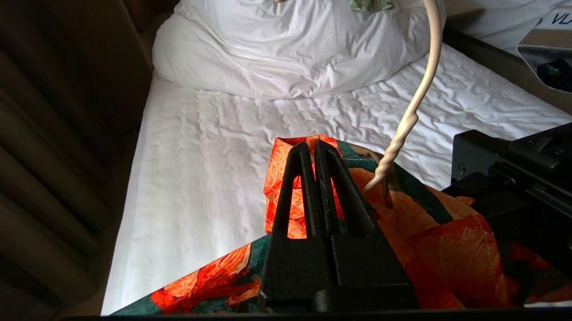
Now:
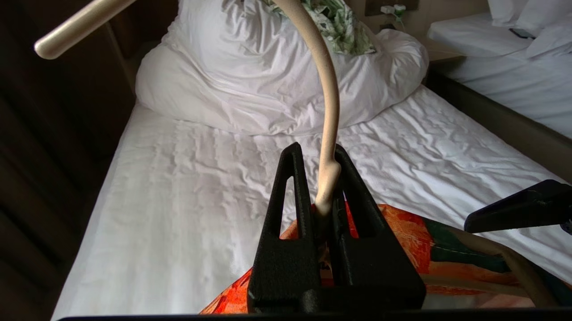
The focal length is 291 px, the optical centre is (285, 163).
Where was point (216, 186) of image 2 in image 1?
[244, 148]
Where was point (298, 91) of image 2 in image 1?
[317, 52]
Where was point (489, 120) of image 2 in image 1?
[508, 75]
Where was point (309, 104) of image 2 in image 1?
[328, 65]
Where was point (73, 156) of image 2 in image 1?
[95, 134]
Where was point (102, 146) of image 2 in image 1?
[121, 124]
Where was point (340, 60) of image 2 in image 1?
[358, 18]
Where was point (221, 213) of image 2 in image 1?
[252, 172]
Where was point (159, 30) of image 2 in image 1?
[168, 1]
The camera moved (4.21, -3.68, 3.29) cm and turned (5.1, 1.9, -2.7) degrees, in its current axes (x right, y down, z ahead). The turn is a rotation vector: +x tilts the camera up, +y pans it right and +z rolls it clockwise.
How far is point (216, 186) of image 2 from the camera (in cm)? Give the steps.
In image 1: (244, 148)
Lens distortion: small
Without the rotation = (244, 148) rotated by (-5.1, -1.9, 2.7) degrees = (234, 172)
Shift in x = 234 - 216 = 18 px
Pixels from centre = 234 - 285 = -51 px
Depth = (focal length * move right - pixels from centre * move ahead) / shift = (291 * 4.21 - (-51) * 3.29) / 18 = (1225.11 - (-167.79)) / 18 = 1392.9 / 18 = 77.4 cm
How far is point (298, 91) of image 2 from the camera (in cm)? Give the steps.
In image 1: (317, 52)
Lens distortion: small
Without the rotation = (317, 52) rotated by (-5.1, -1.9, 2.7) degrees = (311, 82)
Shift in x = 311 - 298 = 13 px
Pixels from centre = 311 - 285 = 26 px
Depth = (focal length * move right - pixels from centre * move ahead) / shift = (291 * 4.21 - 26 * 3.29) / 13 = (1225.11 - 85.54) / 13 = 1139.57 / 13 = 87.7 cm
